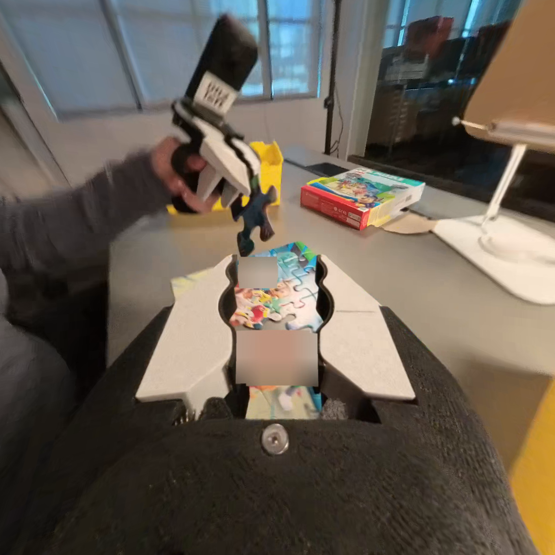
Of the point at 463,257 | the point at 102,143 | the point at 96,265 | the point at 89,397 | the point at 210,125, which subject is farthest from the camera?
the point at 102,143

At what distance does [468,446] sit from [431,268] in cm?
37.0

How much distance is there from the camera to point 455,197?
1.823ft

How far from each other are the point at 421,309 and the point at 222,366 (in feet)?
1.000

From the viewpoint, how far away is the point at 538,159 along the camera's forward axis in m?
2.054

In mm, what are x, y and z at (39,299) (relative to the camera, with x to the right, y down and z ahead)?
(-366, 33, 359)

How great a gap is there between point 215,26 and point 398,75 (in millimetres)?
4120

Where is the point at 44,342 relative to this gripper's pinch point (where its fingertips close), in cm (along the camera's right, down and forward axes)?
(-29.7, 9.7, 14.4)

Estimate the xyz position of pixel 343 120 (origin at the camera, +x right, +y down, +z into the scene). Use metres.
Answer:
(0.905, -2.166, 3.204)

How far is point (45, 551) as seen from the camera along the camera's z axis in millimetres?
38

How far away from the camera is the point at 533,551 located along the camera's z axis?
3.9cm

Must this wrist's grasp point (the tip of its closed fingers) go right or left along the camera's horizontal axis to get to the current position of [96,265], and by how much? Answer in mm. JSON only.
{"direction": "left", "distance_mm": 319}

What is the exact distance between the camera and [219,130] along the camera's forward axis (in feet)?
0.805

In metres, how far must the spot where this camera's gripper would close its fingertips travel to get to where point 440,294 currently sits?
0.279

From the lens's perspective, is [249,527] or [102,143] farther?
[102,143]

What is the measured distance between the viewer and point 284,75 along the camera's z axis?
290.6 cm

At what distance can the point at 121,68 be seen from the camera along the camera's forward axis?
2194 mm

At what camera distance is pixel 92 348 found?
1.065 ft

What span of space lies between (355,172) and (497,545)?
67.4cm

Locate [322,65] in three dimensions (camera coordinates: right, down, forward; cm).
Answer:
(58.2, -272.5, 299.7)

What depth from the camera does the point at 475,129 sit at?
0.379 metres

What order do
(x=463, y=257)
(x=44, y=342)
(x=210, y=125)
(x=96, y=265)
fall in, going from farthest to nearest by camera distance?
1. (x=96, y=265)
2. (x=463, y=257)
3. (x=44, y=342)
4. (x=210, y=125)

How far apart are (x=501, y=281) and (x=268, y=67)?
11.613ft

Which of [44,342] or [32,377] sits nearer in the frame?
[32,377]

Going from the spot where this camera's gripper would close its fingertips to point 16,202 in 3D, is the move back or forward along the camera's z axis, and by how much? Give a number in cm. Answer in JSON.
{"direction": "forward", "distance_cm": 15.2}

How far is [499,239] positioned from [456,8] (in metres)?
4.868

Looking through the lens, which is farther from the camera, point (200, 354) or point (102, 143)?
point (102, 143)
